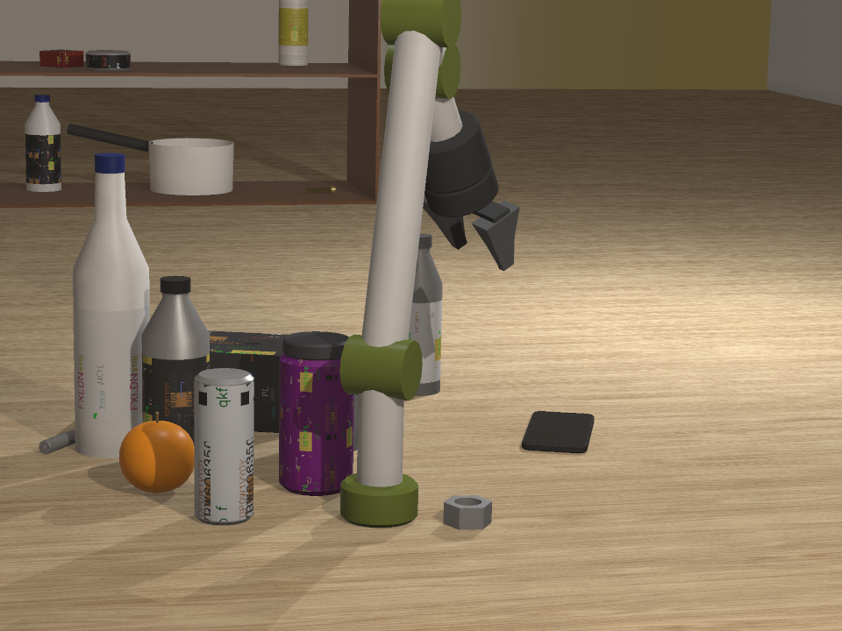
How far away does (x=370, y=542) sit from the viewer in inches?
65.86

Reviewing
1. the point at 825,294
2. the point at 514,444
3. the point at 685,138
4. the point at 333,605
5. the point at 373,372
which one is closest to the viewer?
the point at 333,605

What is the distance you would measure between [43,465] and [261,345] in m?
0.29

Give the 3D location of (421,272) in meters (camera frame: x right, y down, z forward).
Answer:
(0.001, -0.049, 2.181)

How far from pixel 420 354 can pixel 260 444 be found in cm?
32.1

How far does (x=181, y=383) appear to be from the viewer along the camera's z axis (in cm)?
187.0

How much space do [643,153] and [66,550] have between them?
325.3cm

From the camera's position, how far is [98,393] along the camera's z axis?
1907 mm

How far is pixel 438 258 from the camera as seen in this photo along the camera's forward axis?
10.274 ft

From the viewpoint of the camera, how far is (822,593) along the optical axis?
1565 millimetres

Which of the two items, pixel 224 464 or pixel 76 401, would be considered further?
pixel 76 401

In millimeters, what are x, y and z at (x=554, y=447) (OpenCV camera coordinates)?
(138, 136, 1974)

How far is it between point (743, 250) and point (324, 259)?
733mm

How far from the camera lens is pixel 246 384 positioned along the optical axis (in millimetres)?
1692

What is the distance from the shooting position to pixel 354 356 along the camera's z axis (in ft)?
5.57

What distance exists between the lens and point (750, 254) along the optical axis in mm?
3241

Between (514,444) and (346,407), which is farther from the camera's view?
(514,444)

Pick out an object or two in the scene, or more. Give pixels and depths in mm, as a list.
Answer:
- bottle (109,319): 1891 mm
